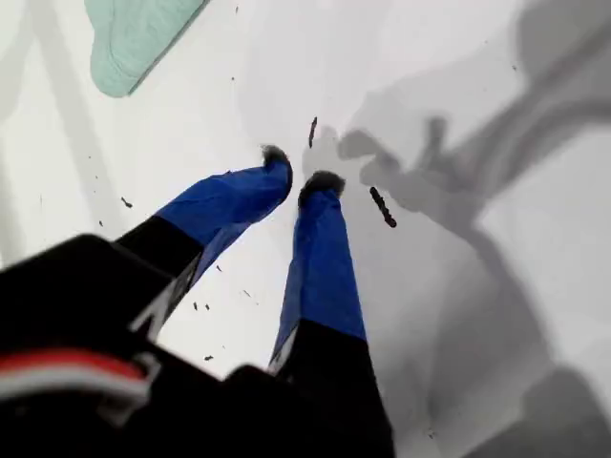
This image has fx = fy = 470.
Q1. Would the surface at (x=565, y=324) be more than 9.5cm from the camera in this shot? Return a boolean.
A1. true

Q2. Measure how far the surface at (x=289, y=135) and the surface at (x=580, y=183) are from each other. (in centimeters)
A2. ~9.7cm

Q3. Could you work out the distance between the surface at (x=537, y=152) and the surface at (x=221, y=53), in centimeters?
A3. ~12.4cm

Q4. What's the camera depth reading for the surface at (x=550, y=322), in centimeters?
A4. ~13.6cm

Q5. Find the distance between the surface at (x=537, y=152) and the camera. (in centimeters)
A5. ~12.8cm

